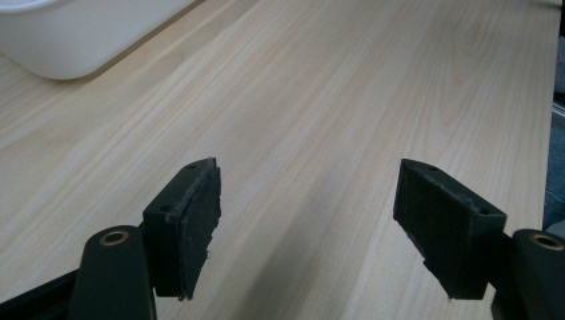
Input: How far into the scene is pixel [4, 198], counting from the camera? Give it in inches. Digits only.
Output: 5.2
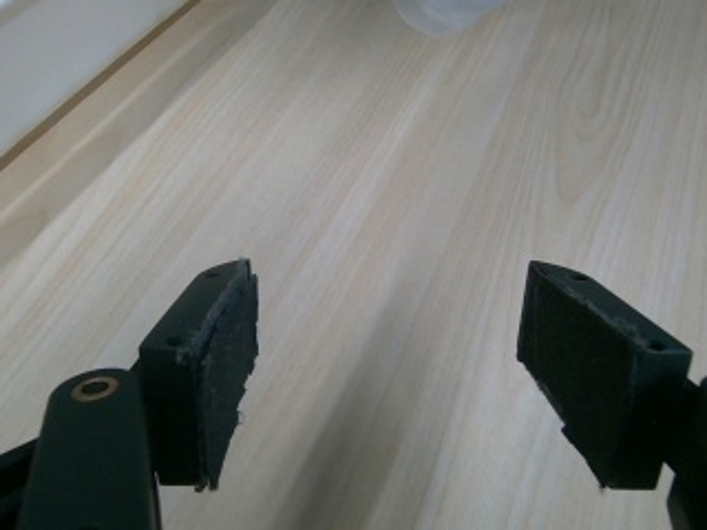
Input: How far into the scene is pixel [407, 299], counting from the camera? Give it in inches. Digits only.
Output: 6.5
